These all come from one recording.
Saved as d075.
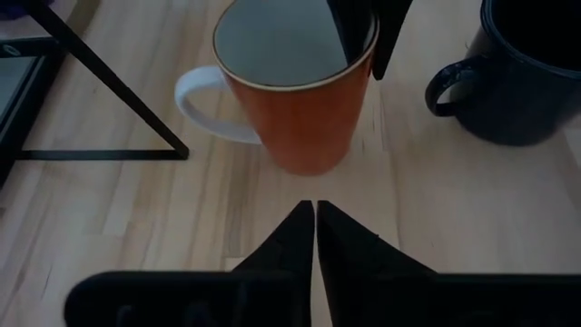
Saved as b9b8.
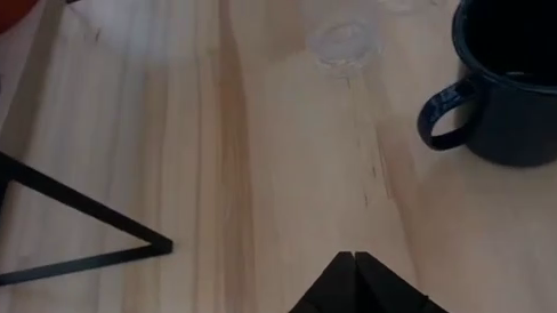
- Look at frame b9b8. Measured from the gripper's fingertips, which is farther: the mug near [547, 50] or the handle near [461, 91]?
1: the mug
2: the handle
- 1
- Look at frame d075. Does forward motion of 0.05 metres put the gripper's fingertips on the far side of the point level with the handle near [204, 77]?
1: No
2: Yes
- 1
